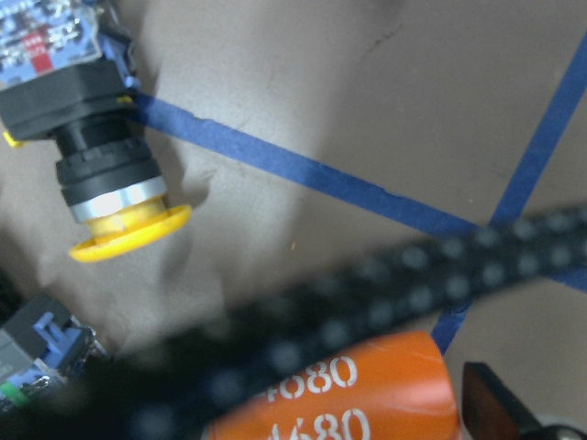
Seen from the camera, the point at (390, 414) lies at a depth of 13 centimeters.
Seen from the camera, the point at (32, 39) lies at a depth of 11 centimeters.
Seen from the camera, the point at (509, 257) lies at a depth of 17 centimeters.
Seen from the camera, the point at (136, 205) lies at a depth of 13 centimeters.
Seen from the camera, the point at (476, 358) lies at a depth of 18 centimeters.
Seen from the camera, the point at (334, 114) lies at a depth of 15 centimeters.
